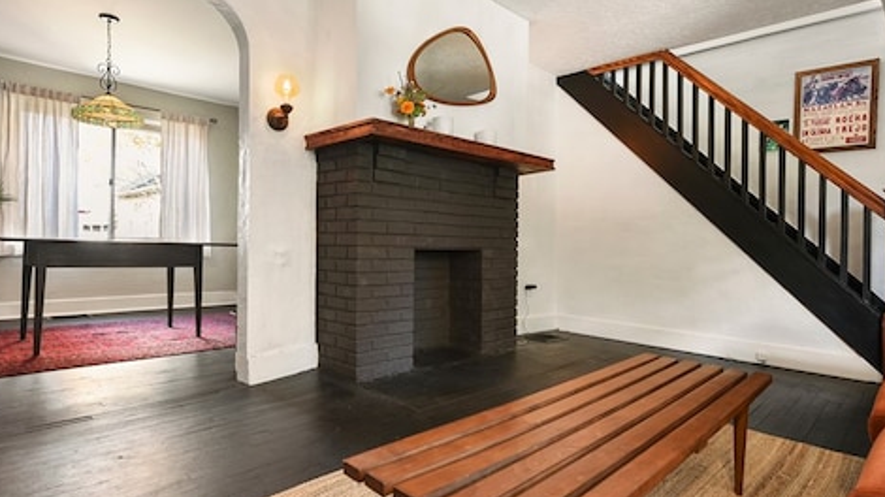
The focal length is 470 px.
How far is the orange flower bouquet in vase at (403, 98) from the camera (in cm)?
299.4
